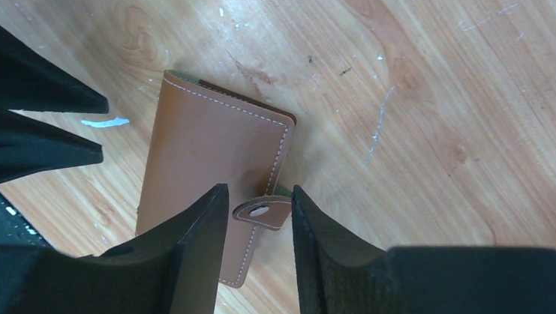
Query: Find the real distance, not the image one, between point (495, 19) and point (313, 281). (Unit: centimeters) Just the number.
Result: 14.4
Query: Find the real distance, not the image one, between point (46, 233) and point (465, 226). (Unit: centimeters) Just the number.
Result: 27.9
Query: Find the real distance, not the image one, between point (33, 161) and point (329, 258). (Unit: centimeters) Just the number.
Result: 14.8
